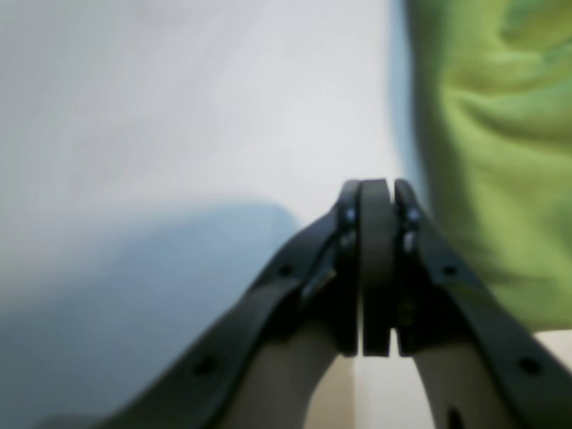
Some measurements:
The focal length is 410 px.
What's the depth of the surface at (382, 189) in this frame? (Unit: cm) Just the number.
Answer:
10.8
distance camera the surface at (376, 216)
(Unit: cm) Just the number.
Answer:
10.0
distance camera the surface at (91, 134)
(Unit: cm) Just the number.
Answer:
13.7
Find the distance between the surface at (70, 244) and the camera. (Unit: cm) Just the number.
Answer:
13.3
